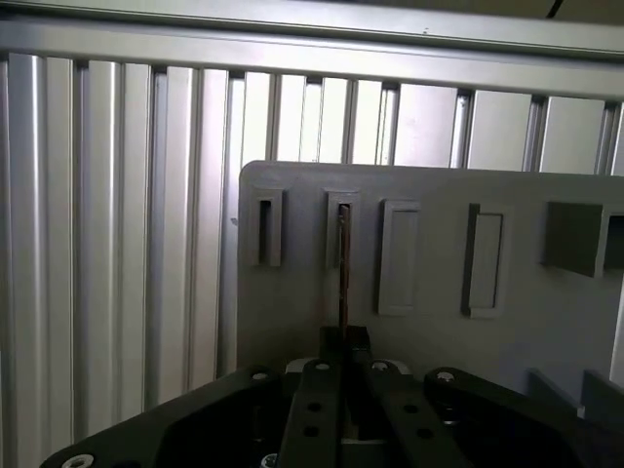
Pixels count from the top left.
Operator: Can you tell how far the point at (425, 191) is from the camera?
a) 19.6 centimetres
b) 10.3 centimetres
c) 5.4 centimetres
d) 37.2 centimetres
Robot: a
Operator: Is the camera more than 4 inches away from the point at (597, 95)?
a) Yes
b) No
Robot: a
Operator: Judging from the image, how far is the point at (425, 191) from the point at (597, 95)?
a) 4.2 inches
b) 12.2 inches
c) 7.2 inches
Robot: a
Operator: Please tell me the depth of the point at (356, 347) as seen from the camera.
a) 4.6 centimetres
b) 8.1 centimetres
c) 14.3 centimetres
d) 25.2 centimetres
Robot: c
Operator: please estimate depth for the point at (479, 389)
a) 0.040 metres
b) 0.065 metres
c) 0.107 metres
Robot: c
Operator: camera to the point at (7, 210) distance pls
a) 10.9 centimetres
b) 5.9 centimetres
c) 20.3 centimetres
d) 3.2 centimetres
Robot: c
